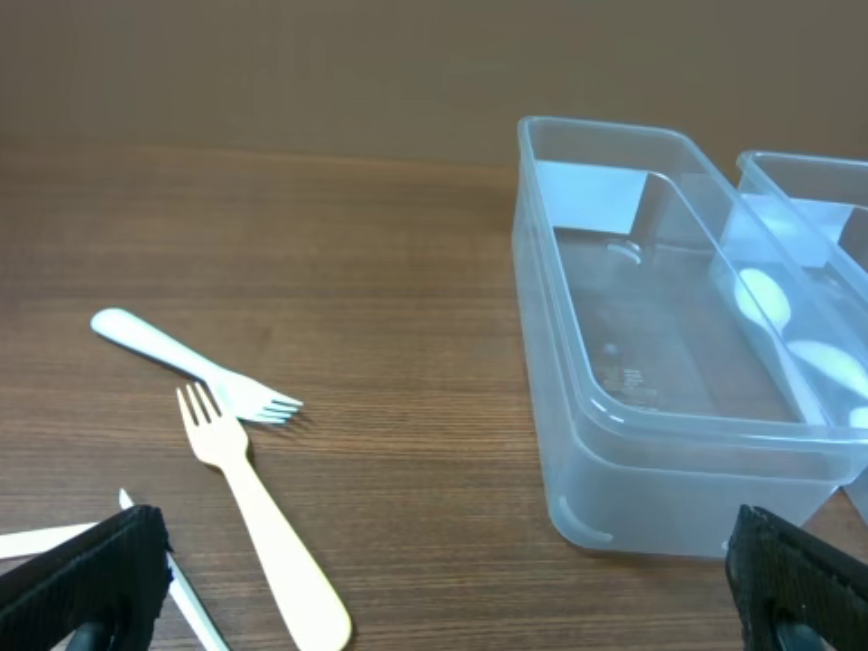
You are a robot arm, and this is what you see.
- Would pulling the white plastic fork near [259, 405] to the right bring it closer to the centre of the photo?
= yes
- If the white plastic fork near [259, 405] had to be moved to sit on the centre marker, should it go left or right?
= right
